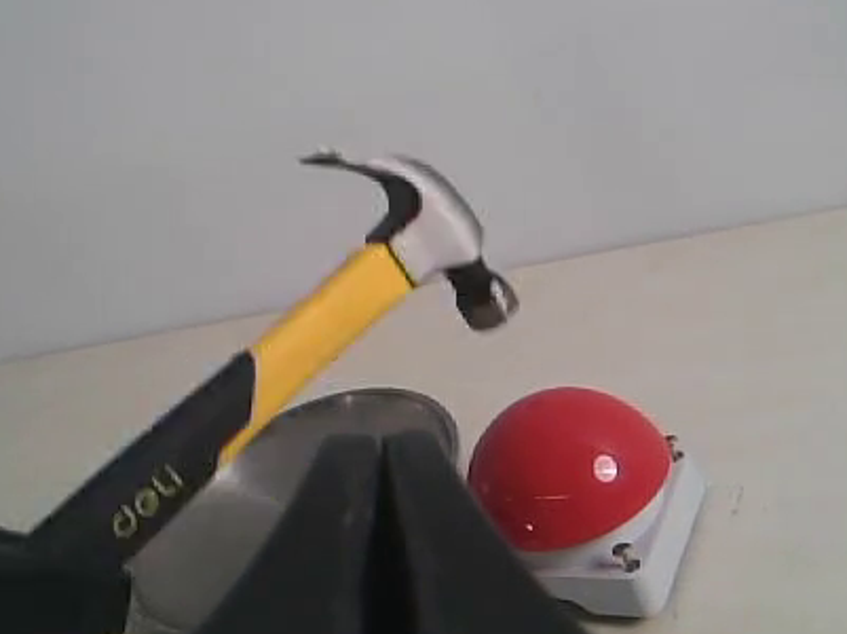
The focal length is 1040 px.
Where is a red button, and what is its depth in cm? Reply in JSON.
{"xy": [575, 470], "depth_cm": 43.7}
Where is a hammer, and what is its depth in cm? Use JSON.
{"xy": [332, 313], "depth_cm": 37.8}
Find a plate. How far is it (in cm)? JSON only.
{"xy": [415, 413], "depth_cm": 62.2}
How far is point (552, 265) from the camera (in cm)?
75.7
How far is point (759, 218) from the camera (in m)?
0.692
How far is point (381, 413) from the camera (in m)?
0.641
